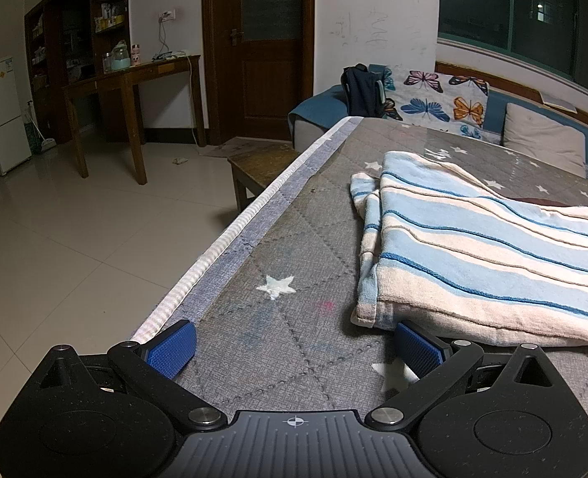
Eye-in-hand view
[INFO] depth to the striped garment at (484, 245): 19.1 centimeters
[INFO] est. distance the striped garment at (484, 245) to the table at (281, 245): 14.8 centimeters
[INFO] depth of the table at (281, 245): 22.4 centimeters
[INFO] distance camera to pixel (333, 281): 19.3 centimeters
[INFO] nearer the camera, pixel (65, 187) or pixel (363, 391): pixel (363, 391)
